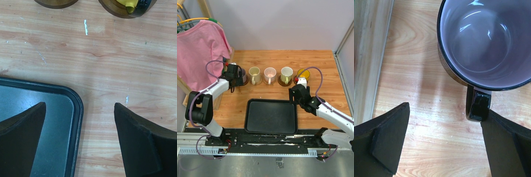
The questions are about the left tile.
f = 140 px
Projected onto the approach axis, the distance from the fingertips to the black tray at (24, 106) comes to 4.8 cm.
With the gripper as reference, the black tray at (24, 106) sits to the left.
